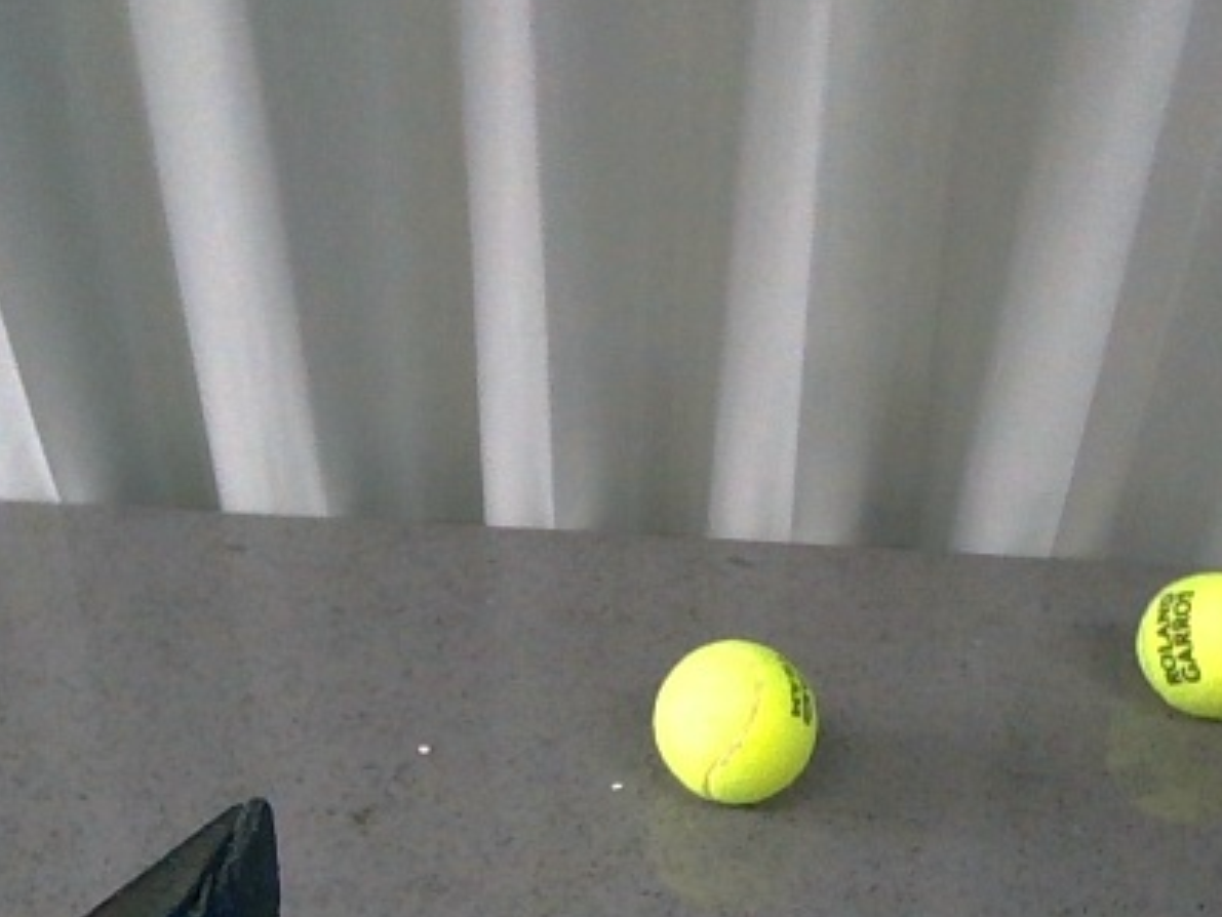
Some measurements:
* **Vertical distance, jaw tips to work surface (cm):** 27.0
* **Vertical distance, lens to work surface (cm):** 34.0
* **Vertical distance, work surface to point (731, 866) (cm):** 0.0
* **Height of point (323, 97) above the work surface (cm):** 22.9
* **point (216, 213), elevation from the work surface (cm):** 17.4
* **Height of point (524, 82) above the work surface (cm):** 24.6
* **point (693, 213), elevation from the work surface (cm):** 18.3
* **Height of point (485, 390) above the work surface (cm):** 8.2
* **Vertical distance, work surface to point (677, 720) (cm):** 4.2
